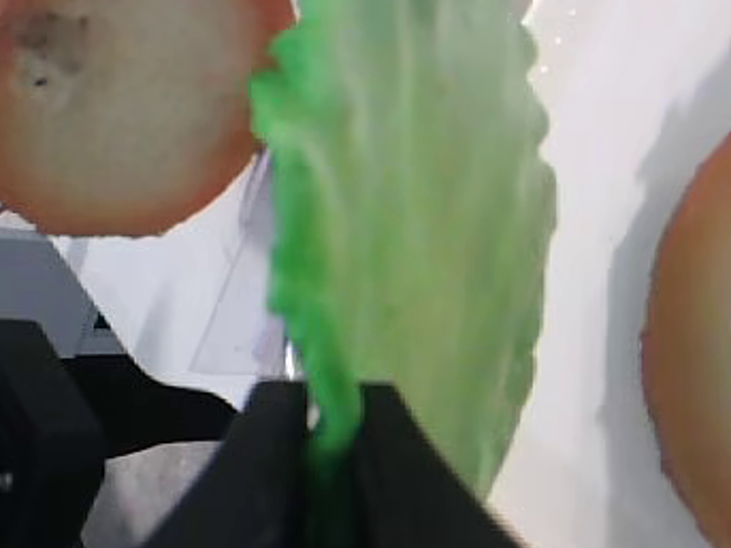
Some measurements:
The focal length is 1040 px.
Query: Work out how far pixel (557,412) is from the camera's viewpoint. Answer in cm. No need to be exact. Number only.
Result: 23
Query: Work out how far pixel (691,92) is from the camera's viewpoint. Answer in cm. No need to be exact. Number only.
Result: 21
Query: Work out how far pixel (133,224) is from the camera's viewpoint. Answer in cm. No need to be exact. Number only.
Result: 28
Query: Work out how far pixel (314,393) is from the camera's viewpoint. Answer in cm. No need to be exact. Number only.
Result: 11
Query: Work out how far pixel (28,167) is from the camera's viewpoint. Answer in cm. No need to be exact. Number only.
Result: 26
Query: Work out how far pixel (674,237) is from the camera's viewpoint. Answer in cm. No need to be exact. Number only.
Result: 19
